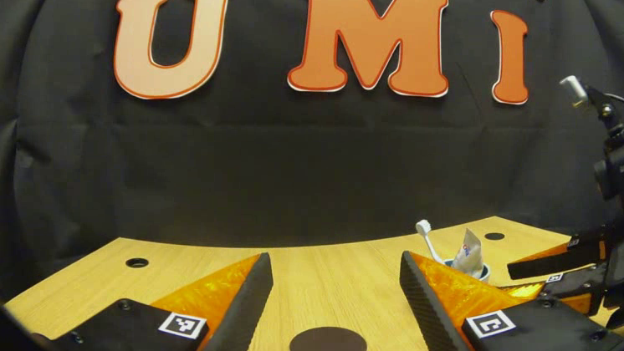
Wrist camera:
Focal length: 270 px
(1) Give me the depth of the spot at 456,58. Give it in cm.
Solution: 53.4 cm
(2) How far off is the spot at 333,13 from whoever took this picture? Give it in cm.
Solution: 46.3 cm
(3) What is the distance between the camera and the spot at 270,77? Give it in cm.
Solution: 49.0 cm
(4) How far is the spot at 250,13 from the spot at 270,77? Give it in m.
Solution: 0.166 m
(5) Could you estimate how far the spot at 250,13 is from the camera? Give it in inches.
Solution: 17.4 in
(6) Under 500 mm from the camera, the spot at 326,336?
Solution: yes
